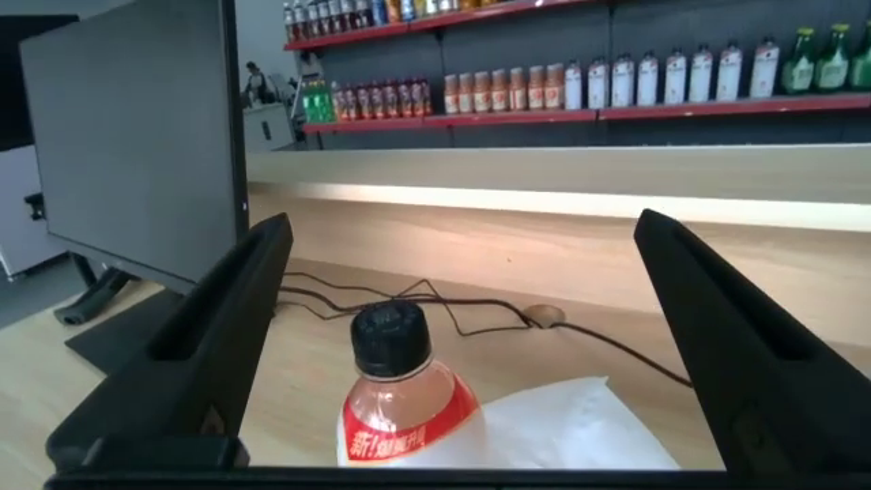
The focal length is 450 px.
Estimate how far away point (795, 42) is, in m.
1.404
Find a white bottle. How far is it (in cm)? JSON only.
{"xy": [702, 59], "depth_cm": 150.2}
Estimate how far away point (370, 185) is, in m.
0.464
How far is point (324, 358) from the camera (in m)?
0.462
